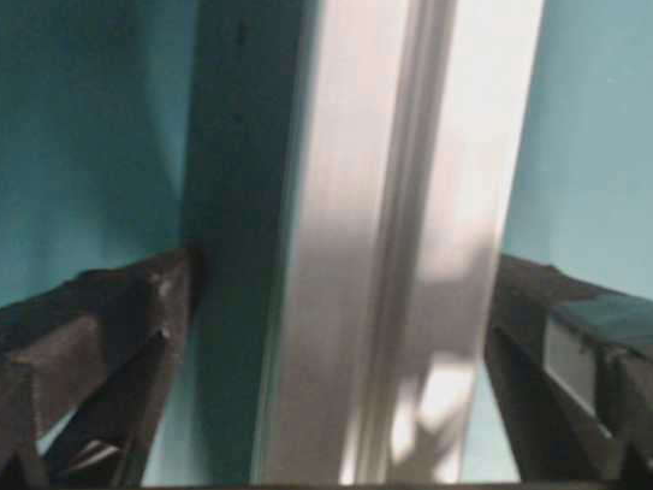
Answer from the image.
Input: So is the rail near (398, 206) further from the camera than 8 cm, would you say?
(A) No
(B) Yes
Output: B
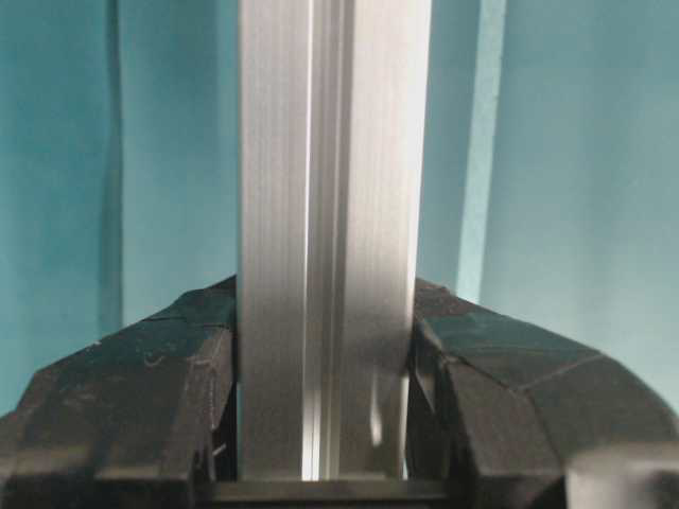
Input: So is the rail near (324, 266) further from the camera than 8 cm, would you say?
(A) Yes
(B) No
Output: A
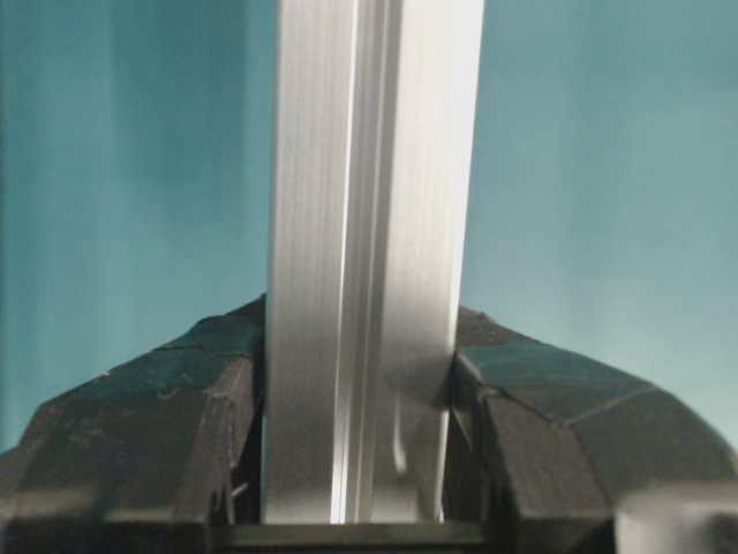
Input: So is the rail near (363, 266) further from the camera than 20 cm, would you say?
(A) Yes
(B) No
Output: B
